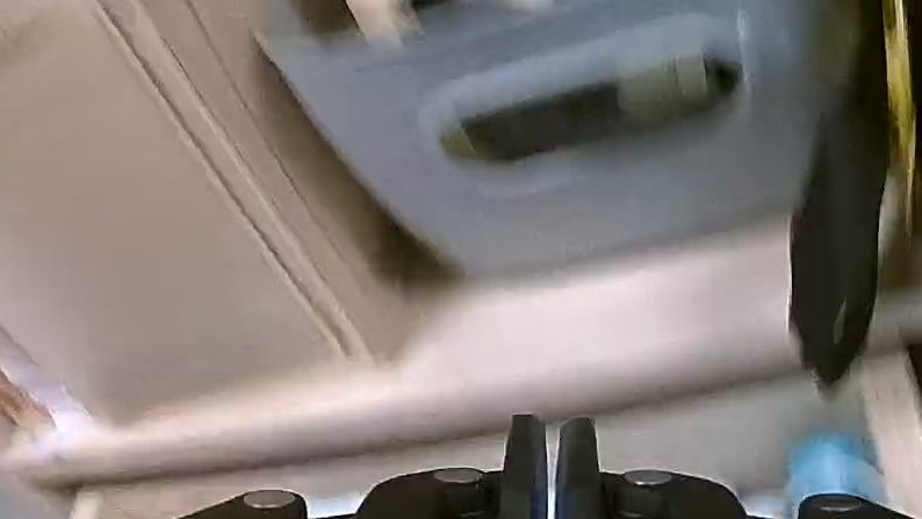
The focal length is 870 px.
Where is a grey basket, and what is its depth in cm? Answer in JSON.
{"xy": [740, 5], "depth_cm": 19.7}
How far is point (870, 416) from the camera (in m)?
0.255
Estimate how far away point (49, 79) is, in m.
0.199
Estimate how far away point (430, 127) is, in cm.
22.3
